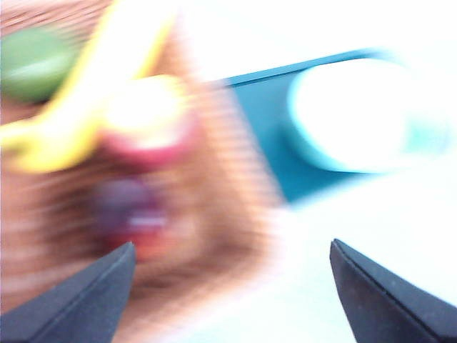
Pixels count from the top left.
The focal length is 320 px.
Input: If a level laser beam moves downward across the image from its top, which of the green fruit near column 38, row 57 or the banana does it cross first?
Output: the green fruit
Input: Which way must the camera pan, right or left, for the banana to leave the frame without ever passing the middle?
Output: right
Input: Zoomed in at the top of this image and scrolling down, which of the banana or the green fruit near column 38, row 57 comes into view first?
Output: the green fruit
